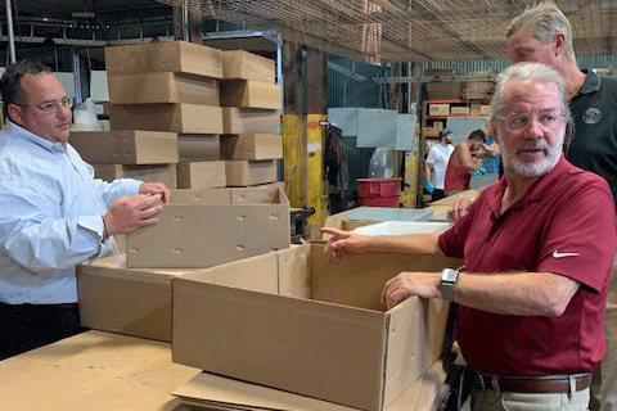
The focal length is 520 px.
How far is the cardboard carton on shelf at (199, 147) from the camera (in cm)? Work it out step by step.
Endpoints: (177, 147), (220, 147)
True size ≈ 34.0 cm
Apparent size = 220 − 177 = 43 px
Distance from the camera = focal length × true size ÷ apparent size = 520 × 34.0 ÷ 43 = 411.2 cm
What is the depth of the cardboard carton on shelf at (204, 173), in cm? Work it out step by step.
Endpoints: (177, 176), (225, 174)
True size ≈ 38.6 cm
Apparent size = √((225 − 177)² + (176 − 174)²) = 48 px
Distance from the camera = focal length × true size ÷ apparent size = 520 × 38.6 ÷ 48 = 418.2 cm
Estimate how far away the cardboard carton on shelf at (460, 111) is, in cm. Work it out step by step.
Endpoints: (450, 110), (469, 110)
True size ≈ 35.5 cm
Apparent size = 469 − 450 = 19 px
Distance from the camera = focal length × true size ÷ apparent size = 520 × 35.5 ÷ 19 = 971.6 cm
